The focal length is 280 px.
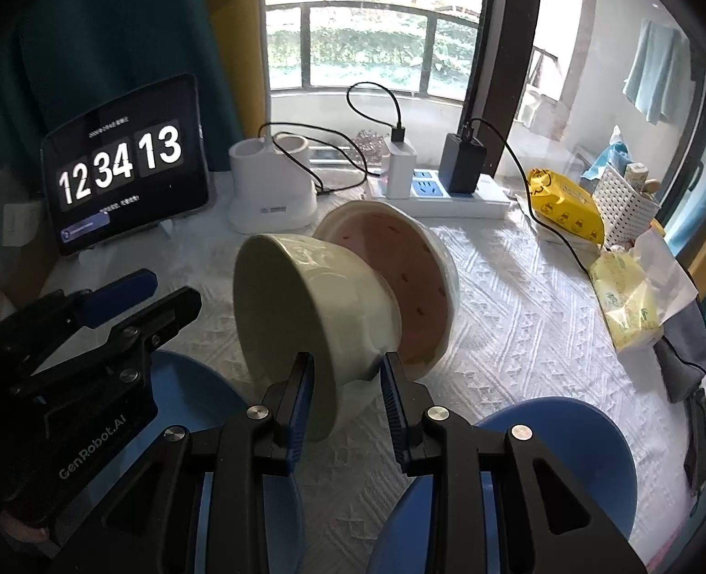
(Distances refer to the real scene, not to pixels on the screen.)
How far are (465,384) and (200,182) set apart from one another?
33.9cm

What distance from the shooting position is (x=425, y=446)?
7.0 centimetres

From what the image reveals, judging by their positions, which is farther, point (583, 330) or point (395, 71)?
point (395, 71)

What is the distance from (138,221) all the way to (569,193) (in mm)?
552

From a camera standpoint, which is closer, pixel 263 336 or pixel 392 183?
pixel 263 336

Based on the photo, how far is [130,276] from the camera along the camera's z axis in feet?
0.406

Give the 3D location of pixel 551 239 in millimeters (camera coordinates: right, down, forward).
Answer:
(264, -62, 301)

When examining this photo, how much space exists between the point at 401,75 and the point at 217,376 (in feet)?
6.271

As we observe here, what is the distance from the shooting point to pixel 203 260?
0.839 ft

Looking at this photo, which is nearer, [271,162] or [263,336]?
[263,336]

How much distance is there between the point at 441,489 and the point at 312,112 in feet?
6.033

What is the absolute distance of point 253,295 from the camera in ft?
0.589

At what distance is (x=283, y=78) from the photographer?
1.377 meters

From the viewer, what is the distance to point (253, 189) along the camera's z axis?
286 mm

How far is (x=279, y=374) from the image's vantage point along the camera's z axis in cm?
18.2

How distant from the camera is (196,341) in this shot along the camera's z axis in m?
0.205

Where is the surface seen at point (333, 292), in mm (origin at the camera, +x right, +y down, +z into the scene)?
(-8, 2, 111)

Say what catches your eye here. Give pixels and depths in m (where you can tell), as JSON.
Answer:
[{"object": "pink-lined bowl", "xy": [415, 280]}, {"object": "deep blue bowl", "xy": [579, 462]}, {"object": "blue plate", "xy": [191, 398], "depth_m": 0.156}, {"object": "yellow wipes pack", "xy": [565, 207], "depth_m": 0.273}, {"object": "green bowl", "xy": [305, 321], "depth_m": 0.180}]
